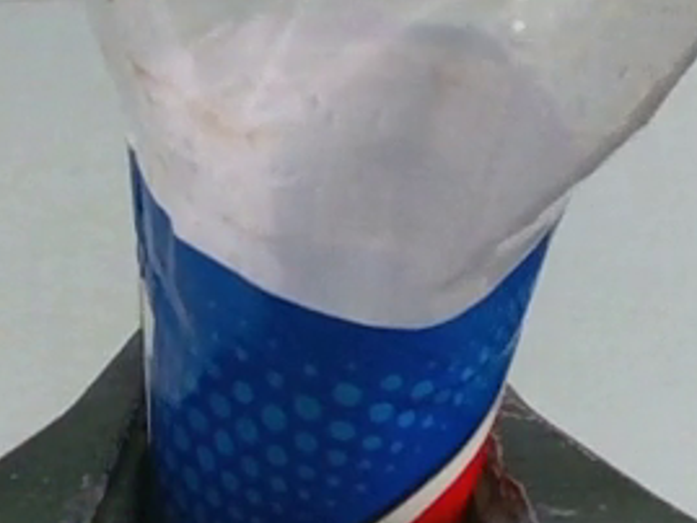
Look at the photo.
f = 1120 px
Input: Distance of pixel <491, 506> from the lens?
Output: Roughly 8.7 centimeters.
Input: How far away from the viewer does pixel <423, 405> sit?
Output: It's about 8.2 centimeters away.
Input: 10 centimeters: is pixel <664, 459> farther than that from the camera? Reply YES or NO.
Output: YES.
